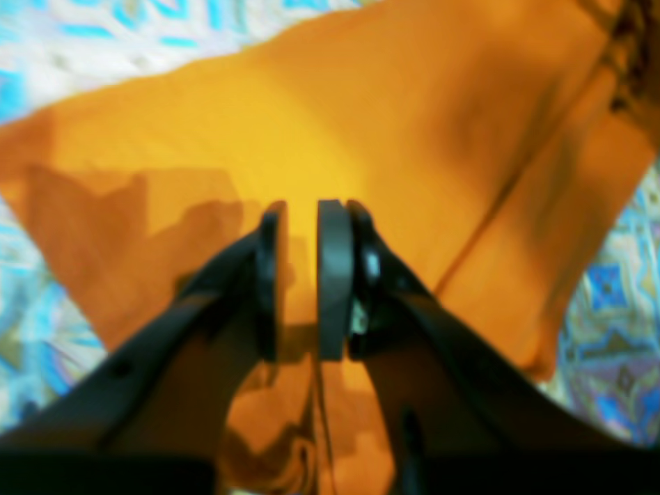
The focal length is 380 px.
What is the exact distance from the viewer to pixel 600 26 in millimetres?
249

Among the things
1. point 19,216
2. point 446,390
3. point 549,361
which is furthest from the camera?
point 549,361

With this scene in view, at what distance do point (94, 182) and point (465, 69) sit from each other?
0.206 m

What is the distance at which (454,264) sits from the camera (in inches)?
8.22

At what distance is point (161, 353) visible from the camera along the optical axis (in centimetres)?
6.4

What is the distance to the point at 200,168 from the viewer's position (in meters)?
0.178

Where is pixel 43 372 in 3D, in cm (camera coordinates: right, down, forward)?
(-12.4, 5.4, 15.7)

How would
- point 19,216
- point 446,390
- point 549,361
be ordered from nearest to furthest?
point 446,390 → point 19,216 → point 549,361

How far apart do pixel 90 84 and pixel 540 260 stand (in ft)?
0.823

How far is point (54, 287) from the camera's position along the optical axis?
0.160m

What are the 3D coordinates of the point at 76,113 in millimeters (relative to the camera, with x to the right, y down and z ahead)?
(-115, -61, 166)

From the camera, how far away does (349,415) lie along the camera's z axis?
190 millimetres

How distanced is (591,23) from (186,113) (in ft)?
0.848

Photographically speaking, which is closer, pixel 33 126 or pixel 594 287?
pixel 33 126

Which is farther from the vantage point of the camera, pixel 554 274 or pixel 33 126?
pixel 554 274

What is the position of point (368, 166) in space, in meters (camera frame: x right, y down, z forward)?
(0.020, -0.043, 0.202)

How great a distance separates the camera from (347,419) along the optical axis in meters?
0.189

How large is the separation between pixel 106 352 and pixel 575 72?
1.002ft

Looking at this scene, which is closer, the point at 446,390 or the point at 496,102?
the point at 446,390

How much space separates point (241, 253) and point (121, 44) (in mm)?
147

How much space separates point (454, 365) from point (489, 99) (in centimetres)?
20.6

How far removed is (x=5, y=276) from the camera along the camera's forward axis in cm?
15.6

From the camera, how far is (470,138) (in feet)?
0.720
